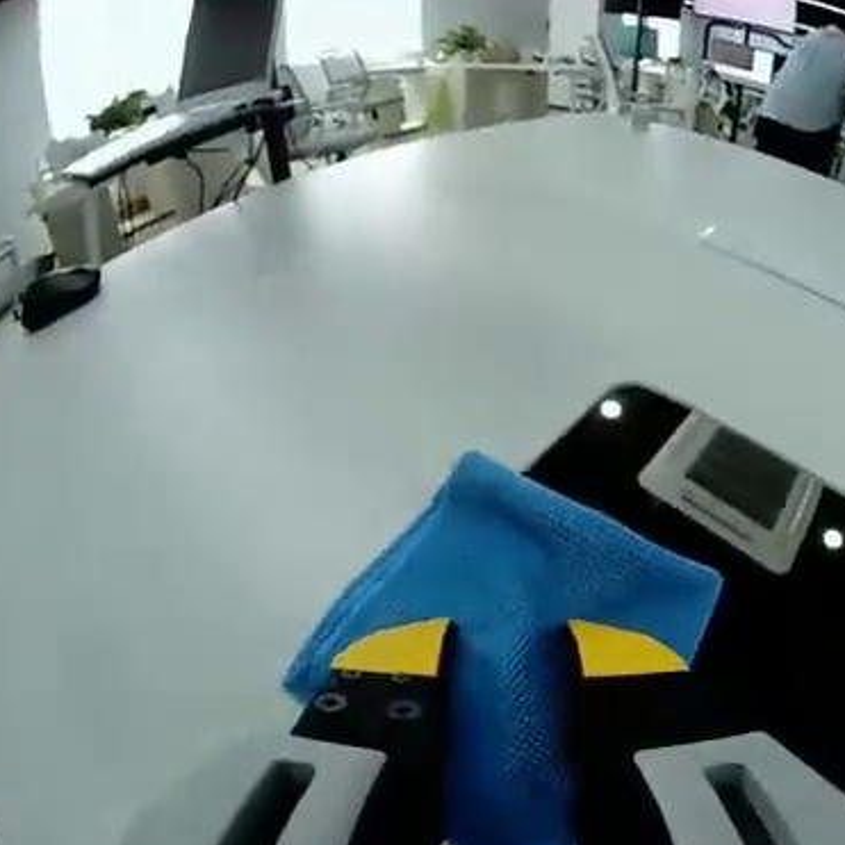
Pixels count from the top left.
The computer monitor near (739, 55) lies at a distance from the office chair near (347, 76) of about 2.891 m.
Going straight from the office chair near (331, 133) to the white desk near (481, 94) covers 1.308 m.
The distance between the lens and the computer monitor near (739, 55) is 1.931 m.
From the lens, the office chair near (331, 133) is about 2.732 m away.
